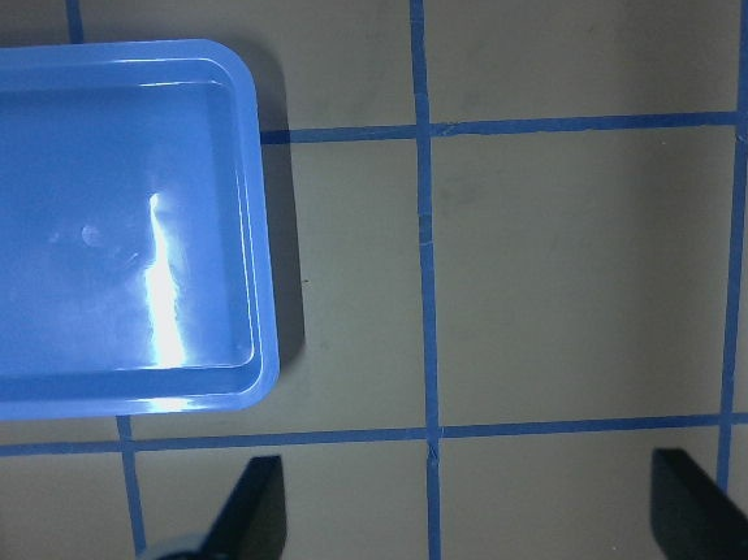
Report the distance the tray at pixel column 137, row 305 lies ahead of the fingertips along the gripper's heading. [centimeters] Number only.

30.4

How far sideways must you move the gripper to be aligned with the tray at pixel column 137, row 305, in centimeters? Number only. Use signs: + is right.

-23.0

